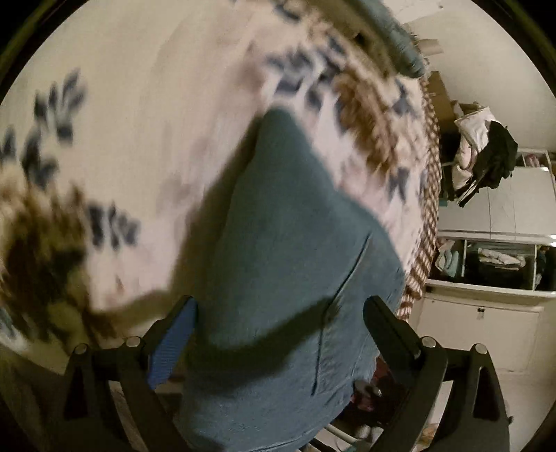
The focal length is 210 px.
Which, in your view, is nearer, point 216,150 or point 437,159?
point 216,150

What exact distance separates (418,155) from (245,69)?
1.123 ft

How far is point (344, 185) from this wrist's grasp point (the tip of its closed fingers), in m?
0.115

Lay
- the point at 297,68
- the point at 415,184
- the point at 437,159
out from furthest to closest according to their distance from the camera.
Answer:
the point at 437,159 > the point at 415,184 > the point at 297,68

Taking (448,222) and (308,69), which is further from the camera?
(448,222)

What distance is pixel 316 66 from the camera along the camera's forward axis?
0.473 feet

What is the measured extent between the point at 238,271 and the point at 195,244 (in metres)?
0.040

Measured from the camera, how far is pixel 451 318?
2.015 m

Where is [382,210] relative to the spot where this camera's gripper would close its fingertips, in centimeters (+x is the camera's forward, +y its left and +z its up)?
(9.1, -12.1, 7.0)

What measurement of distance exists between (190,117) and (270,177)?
66 mm

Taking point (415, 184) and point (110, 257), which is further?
point (415, 184)

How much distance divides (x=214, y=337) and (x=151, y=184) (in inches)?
3.75

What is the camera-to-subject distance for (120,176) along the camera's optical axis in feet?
0.304

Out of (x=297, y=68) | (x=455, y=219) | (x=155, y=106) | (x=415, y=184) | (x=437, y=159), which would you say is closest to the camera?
(x=155, y=106)

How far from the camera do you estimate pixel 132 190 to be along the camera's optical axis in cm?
9.9

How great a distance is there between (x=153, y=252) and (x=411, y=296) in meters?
0.478

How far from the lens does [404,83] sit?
0.285 m

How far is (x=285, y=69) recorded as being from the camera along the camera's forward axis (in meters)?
0.128

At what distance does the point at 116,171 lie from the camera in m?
0.091

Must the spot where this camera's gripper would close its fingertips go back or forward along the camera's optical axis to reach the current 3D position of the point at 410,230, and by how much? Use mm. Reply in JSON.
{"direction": "forward", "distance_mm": 155}

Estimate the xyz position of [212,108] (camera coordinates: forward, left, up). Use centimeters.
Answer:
(11.1, 4.2, 8.4)

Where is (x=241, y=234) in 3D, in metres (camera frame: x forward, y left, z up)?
(0.109, 0.019, 0.003)

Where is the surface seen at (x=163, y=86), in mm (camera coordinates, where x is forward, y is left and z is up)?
(89, 71, 95)

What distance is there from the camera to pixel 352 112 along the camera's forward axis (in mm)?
176

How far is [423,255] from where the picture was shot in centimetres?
35.6

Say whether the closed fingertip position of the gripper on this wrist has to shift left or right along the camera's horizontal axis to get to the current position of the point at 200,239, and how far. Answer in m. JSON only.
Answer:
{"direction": "left", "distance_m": 0.049}

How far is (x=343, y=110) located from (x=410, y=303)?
435mm
